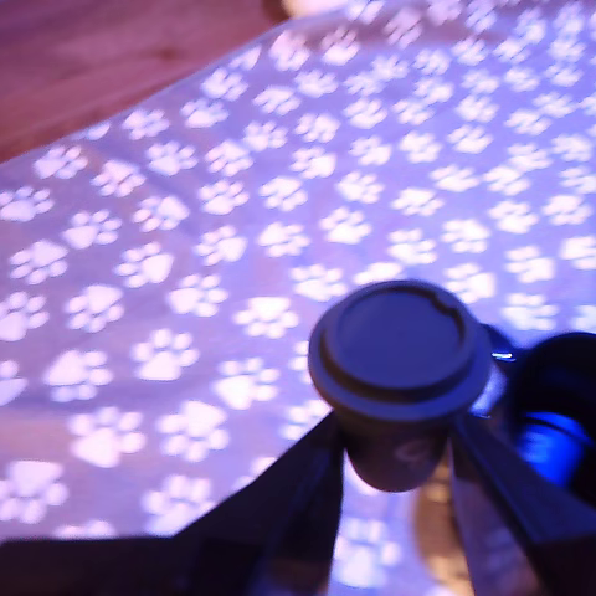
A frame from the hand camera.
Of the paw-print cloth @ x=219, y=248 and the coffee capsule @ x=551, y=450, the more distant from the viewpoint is the paw-print cloth.
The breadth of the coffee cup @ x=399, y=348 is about 3.2 cm.
